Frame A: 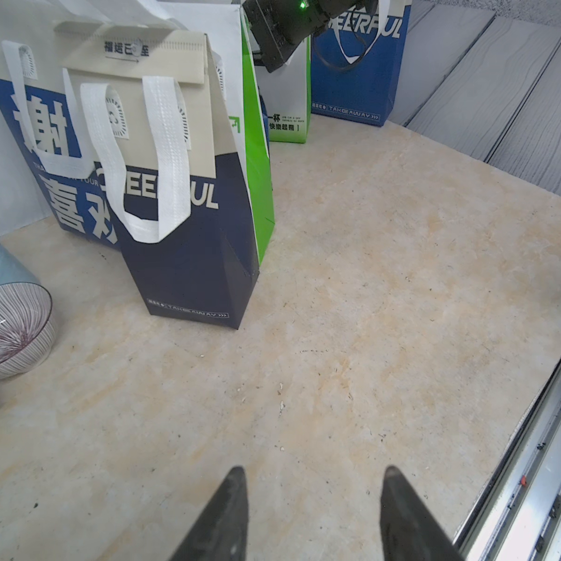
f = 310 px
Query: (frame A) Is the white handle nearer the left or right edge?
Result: Left.
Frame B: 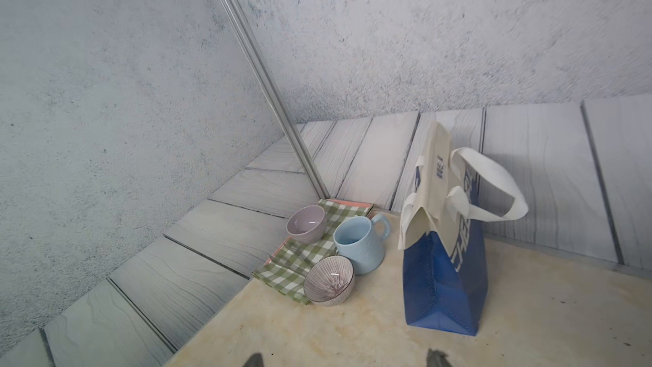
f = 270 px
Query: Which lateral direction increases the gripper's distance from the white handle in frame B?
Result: Left.
